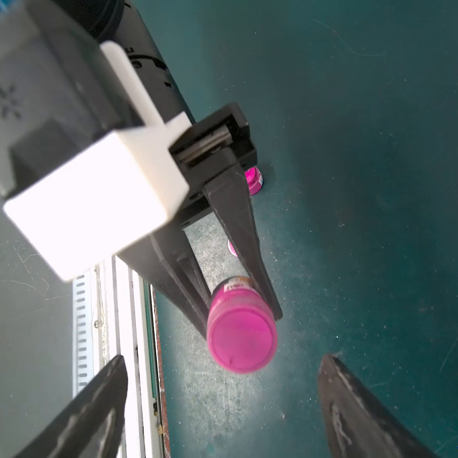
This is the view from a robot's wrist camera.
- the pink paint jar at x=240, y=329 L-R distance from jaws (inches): right: 0.3
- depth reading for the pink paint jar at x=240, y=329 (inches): 4.4
